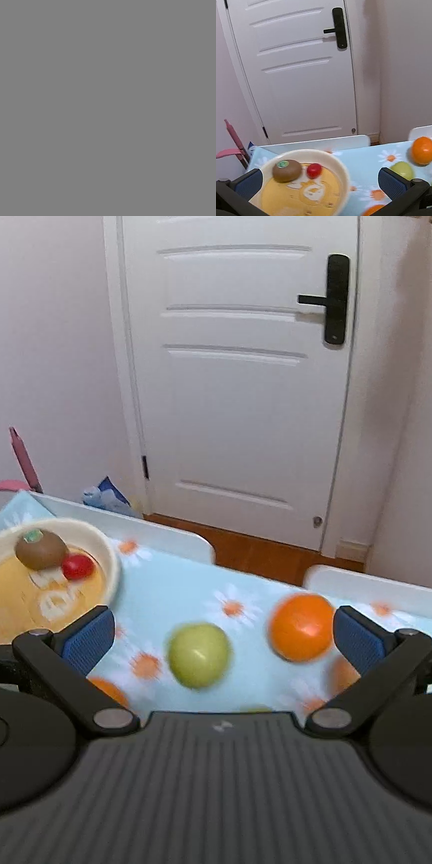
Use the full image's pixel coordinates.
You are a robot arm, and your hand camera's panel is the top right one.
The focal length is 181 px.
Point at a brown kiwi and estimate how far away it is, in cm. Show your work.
Location: (287, 171)
Endpoints: (272, 172), (302, 169)
Size in pixels = √((302 − 272)² + (172 − 169)²) = 30 px
True size ≈ 6.3 cm
Depth = focal length × true size / size in pixels = 181 × 6.3 / 30 = 38.0 cm
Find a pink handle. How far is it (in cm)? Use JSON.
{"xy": [233, 135], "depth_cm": 52.3}
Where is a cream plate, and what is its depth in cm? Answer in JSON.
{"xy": [342, 167], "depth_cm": 34.2}
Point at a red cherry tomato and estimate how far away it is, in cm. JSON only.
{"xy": [314, 171], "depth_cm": 35.6}
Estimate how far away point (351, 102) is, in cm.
132.6
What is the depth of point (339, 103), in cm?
132.9
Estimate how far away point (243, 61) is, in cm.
113.2
